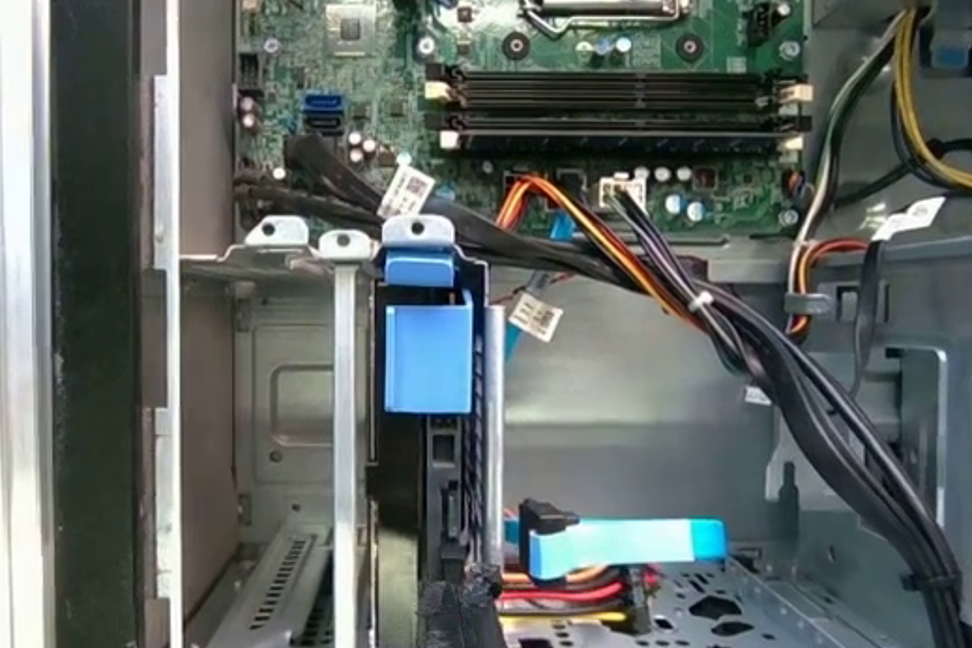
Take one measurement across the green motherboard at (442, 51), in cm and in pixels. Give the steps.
Actual size ≈ 24.2 cm
Edges: (238, 51), (800, 51)
Size in the image = 800 - 238 = 562 px
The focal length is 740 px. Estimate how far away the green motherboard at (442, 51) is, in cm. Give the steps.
Distance = focal length · actual size / size in the image = 740 · 24.2 / 562 = 31.9 cm
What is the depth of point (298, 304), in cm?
33.3
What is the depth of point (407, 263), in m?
0.175
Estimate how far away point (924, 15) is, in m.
0.309
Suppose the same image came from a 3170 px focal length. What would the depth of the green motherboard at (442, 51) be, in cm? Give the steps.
Distance = focal length · actual size / size in the image = 3170 · 24.2 / 562 = 136.5 cm
